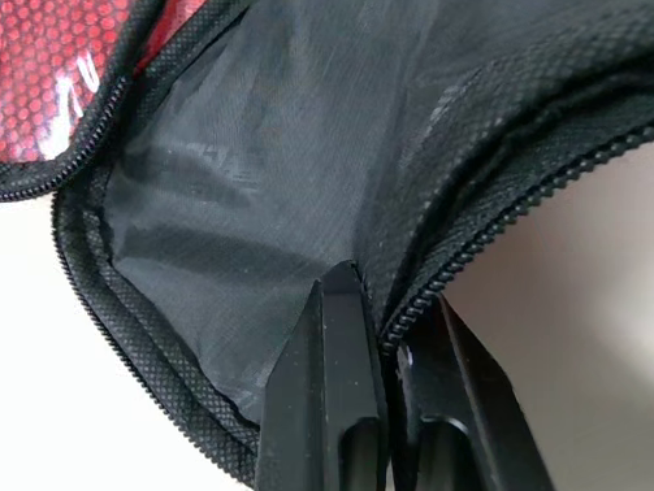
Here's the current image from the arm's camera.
Point 63,194 and point 360,91: which is further from the camera?

point 63,194

How far is point 428,243 from me, looking through this camera in inches? Roughly is fine.

3

Is point 447,322 farther from the camera than point 128,261, or is it the other way around?

point 128,261

For this image, is point 112,322 less than 2in away from the camera?

No.

How far is point 14,116 from me, looking through this camera in inches? Roughly is fine.

5

